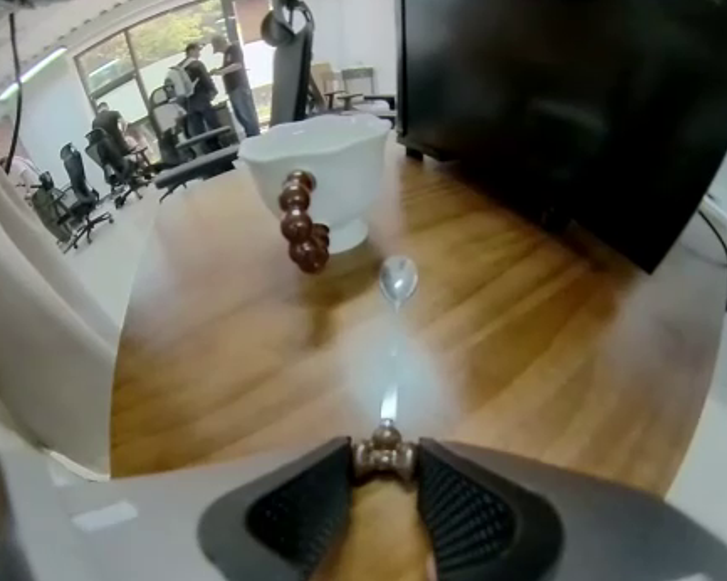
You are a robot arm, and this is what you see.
**In terms of depth, which comes first from the camera: the surface at <489, 405> or the spoon at <388, 351>?**
surface at <489, 405>

**In terms of depth, which comes first from the camera: the cup at <323, 167> or the surface at <345, 261>?**
cup at <323, 167>

**In terms of depth, which comes first from the camera: the surface at <514, 261> or the surface at <304, 481>?**
surface at <304, 481>

**In terms of depth, which comes first from the camera: the surface at <153, 266> or the surface at <298, 299>?**
surface at <298, 299>

**The surface at <229, 353> — depth in inches?**
5.9

**How far is the cup at <323, 167> located from the spoon at <388, 351> in inches?**
4.4

